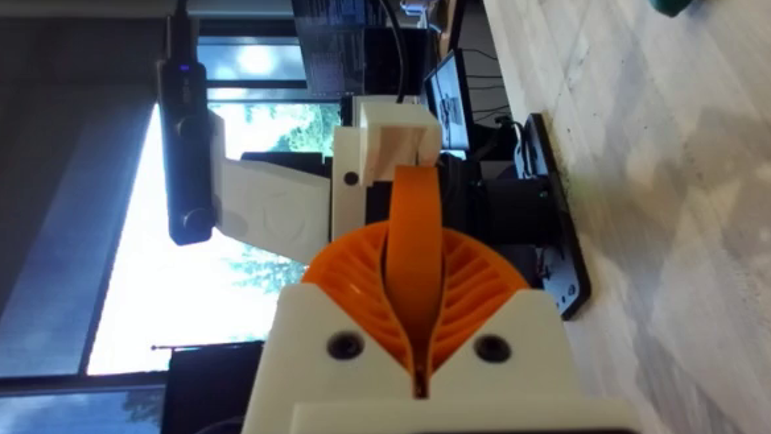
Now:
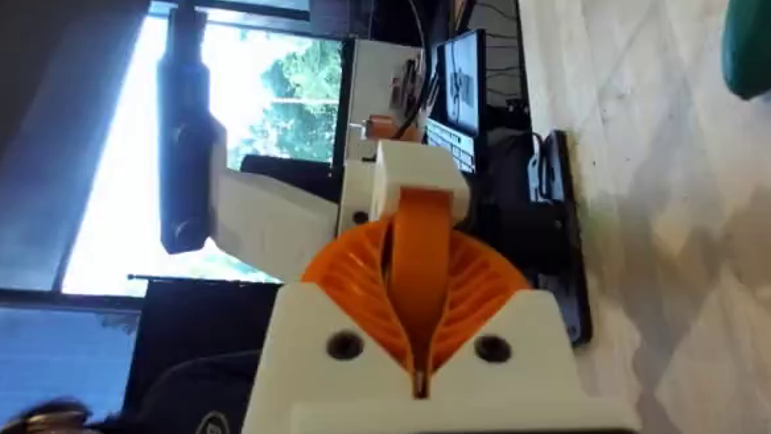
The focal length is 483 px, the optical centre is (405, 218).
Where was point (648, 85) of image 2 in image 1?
[600, 42]
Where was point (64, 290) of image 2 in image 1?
[89, 371]
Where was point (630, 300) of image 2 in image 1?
[617, 242]
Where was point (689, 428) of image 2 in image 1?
[686, 340]
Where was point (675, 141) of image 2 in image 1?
[629, 81]
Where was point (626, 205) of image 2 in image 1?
[600, 156]
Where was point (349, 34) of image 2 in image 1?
[344, 93]
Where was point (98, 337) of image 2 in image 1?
[124, 416]
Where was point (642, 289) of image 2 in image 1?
[625, 227]
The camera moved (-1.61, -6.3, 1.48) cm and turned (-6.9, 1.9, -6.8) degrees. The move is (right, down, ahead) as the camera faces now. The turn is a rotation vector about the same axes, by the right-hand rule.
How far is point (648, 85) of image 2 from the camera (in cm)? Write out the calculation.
Match in image 1: (600, 42)
Lens distortion: small
Corrected for the turn = (600, 42) rotated by (6.9, -1.9, 6.8) degrees = (614, 1)
Disparity in y = 1 - 85 = -84 px
Pixels from centre = 1 - 218 = -217 px
Depth = (focal length * move down - pixels from centre * move ahead) / disparity = (483 * (-6.3) - (-217) * 1.48) / (-84) = (-3042.9 - (-321.16)) / (-84) = -2721.74 / (-84) = 32.4 cm
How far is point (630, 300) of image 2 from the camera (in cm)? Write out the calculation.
Match in image 1: (617, 242)
Lens distortion: small
Corrected for the turn = (617, 242) rotated by (6.9, -1.9, 6.8) degrees = (597, 208)
Disparity in y = 208 - 300 = -92 px
Pixels from centre = 208 - 218 = -10 px
Depth = (focal length * move down - pixels from centre * move ahead) / disparity = (483 * (-6.3) - (-10) * 1.48) / (-92) = (-3042.9 - (-14.8)) / (-92) = -3028.1 / (-92) = 32.9 cm
